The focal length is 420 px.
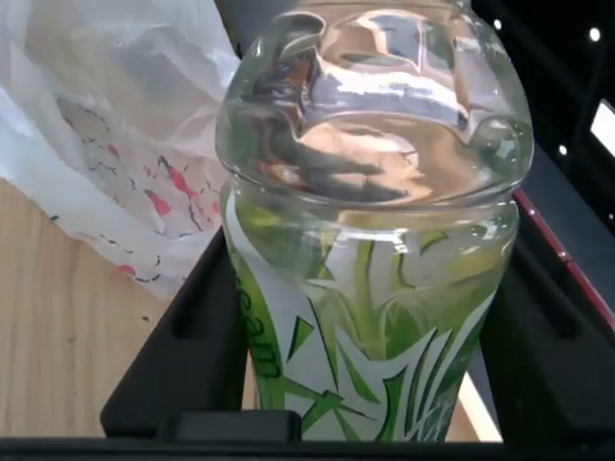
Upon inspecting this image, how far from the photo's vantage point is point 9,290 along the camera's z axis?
0.247m

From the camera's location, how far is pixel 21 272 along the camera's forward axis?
10.19 inches

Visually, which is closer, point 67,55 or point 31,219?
point 31,219

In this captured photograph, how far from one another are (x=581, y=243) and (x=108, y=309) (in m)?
2.326

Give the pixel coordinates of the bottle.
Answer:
[369,256]

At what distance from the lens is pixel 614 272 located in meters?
1.984

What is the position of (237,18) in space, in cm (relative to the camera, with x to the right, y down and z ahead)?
(-12.0, -36.9, 73.7)

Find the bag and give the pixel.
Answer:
[74, 115]

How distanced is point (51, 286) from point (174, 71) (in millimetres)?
255

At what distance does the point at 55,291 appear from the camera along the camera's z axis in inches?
10.73

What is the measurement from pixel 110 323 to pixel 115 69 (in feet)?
0.828

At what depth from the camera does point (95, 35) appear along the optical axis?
1.241 ft

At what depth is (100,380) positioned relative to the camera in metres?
0.267

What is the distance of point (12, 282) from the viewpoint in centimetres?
25.0

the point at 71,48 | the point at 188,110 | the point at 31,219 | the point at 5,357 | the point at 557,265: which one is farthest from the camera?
the point at 557,265

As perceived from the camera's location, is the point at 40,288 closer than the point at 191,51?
Yes

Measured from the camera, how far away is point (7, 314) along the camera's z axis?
23.7 cm

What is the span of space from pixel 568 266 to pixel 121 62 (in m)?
2.045

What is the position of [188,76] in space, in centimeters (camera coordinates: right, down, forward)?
(-11.9, -15.6, 43.2)
